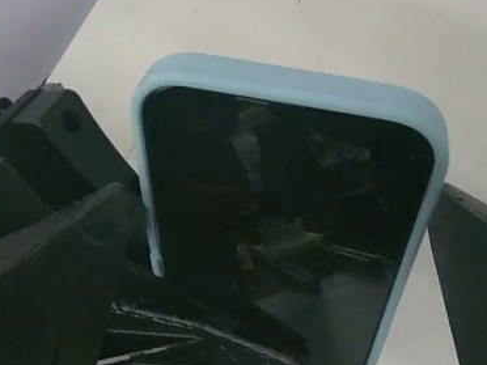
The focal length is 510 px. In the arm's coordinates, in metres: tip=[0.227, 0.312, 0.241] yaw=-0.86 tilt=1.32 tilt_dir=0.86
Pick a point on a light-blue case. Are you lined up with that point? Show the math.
Light-blue case: at (288, 233)
Going straight down, the gripper lands at: (278, 195)
Offset right in the image ≈ 0.005 m
Offset up in the image ≈ -0.012 m
Image right, in the arm's axes = (cos(yaw), sin(yaw)) = (cos(-0.86), sin(-0.86)) = (0.652, -0.758)
Image up, in the arm's axes = (-sin(yaw), cos(yaw)) = (0.758, 0.652)
Move = offset right * image right + offset up * image up = 0.005 * (0.652, -0.758) + (-0.012) * (0.758, 0.652) = (-0.006, -0.012) m
Target = tip + move = (0.227, 0.312) + (-0.006, -0.012) = (0.221, 0.300) m
Distance to move = sqrt((-0.006)^2 + (-0.012)^2) = 0.013 m
Lined up (within 0.02 m)? 0.013 < 0.02, so yes
